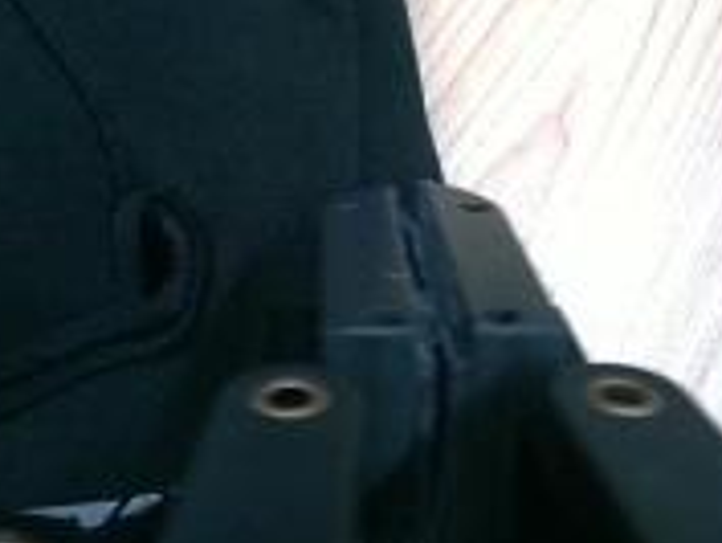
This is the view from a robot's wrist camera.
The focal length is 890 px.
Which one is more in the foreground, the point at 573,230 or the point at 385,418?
the point at 385,418
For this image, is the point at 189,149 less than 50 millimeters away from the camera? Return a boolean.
false
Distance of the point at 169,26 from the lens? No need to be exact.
110 millimeters
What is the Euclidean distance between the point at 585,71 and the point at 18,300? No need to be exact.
94 millimeters
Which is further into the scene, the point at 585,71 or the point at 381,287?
the point at 585,71
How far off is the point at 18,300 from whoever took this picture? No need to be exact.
97 millimeters
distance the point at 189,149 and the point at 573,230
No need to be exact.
60 millimeters
